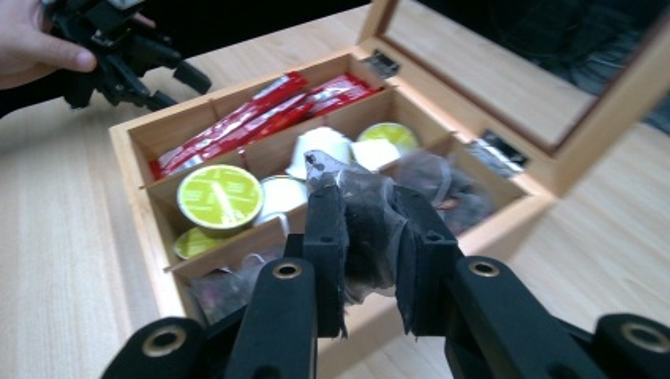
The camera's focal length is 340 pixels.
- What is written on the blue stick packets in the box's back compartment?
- The stick packets are red, not blue.
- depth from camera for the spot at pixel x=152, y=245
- 19.6 centimeters
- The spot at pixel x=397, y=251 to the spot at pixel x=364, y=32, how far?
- 29.1 centimeters
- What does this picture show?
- A black gripper holds a small translucent packet in front of an open, divided wooden box containing red stick packets, small cups with green lids and other packets, while a hand holds a black device in the background.
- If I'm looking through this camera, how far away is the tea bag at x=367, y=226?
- 9.1 centimeters
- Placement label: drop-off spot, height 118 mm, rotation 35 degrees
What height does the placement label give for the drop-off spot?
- The label gives a height of 118 mm.
